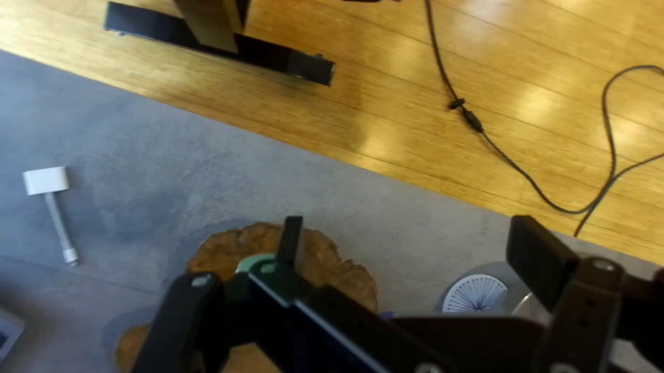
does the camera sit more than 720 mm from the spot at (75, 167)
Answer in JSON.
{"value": false}
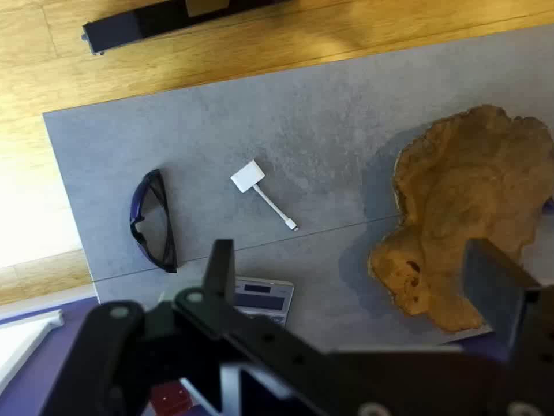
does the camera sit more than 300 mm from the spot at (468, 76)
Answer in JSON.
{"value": true}
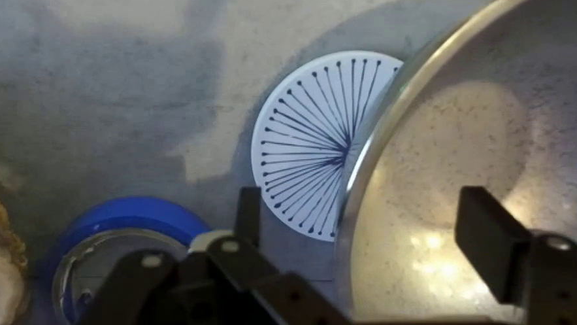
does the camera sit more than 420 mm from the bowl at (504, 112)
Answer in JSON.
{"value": false}
